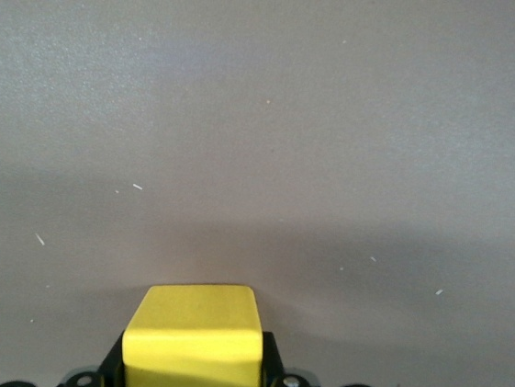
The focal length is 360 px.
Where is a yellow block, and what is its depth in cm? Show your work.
Pixel: (191, 335)
Endpoints: (124, 363), (261, 363)
Span in pixels = 261 - 124 = 137 px
Real span ~ 4.8 cm
Depth = focal length * real span / span in pixels = 360 * 4.8 / 137 = 12.6 cm
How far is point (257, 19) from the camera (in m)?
0.151
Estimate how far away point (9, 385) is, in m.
0.110
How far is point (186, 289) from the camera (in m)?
0.167
